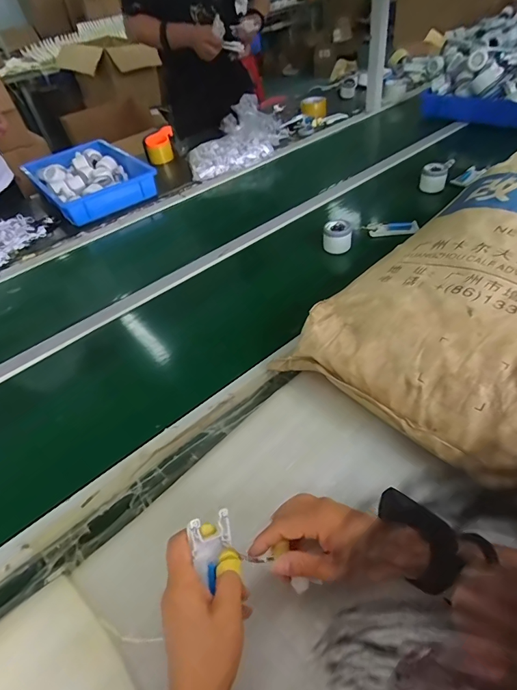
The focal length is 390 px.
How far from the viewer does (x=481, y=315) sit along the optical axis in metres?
0.46

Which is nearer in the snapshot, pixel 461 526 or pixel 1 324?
pixel 461 526

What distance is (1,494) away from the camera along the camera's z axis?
2.259 ft

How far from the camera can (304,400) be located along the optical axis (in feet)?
1.80

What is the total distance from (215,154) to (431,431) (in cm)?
105.6

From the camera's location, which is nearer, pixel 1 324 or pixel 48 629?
pixel 48 629

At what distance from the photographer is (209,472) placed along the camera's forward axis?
517 millimetres

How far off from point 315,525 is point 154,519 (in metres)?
0.23

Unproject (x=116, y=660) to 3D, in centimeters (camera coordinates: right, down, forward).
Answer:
(-14.1, 31.4, 38.8)

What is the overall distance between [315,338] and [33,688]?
19.13 inches

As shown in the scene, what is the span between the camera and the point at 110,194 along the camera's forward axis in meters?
1.07

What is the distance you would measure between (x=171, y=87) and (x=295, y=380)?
176.2 centimetres

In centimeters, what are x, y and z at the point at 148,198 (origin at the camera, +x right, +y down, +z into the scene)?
(-32.4, -42.8, 114.4)

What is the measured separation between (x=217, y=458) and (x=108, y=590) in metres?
0.19

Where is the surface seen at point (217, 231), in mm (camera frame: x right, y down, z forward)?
(-232, -644, 2222)

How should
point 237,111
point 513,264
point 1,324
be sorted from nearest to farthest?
1. point 513,264
2. point 1,324
3. point 237,111

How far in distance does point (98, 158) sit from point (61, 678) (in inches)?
52.03

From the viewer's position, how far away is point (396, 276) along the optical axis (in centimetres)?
56.7

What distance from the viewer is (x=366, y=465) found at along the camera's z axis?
51.8 cm

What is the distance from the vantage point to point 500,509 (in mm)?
435

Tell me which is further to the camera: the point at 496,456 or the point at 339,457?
the point at 339,457

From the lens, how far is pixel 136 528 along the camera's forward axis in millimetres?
476

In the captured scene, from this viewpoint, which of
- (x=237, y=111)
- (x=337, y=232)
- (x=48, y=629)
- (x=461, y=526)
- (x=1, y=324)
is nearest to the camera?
(x=48, y=629)
